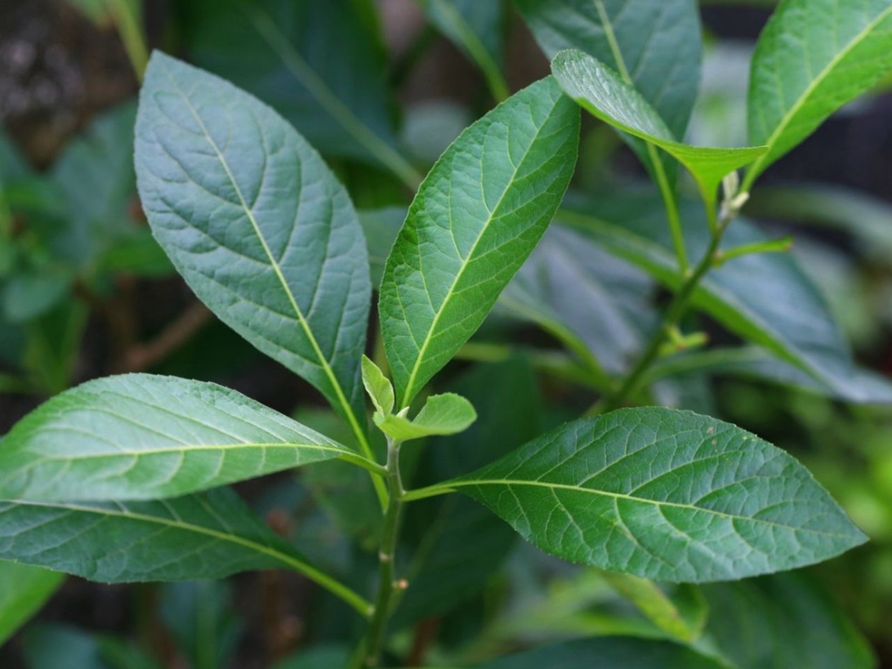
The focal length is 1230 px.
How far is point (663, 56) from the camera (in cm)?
37.4
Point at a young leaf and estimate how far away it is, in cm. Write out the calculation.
Location: (663, 497)
Edges: (410, 493), (863, 536)
Size in the image = sqrt((863 - 410)**2 + (536 - 493)**2) = 455 px
Physical size ~ 10.4 cm
Distance from the camera = focal length * physical size / size in the image = 1230 * 10.4 / 455 = 28.1 cm
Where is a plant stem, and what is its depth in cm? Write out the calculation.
Location: (668, 318)
Edges: (593, 414), (736, 210)
Size in the image = sqrt((736 - 593)**2 + (414 - 210)**2) = 249 px
Physical size ~ 7.9 cm
Distance from the camera = focal length * physical size / size in the image = 1230 * 7.9 / 249 = 39.0 cm
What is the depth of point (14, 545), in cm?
30.4
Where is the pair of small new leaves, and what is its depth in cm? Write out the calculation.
Location: (426, 418)
Edges: (366, 391), (467, 427)
Size in the image = sqrt((467 - 366)**2 + (427 - 391)**2) = 107 px
Physical size ~ 2.4 cm
Distance from the camera = focal length * physical size / size in the image = 1230 * 2.4 / 107 = 27.6 cm
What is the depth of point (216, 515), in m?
0.339
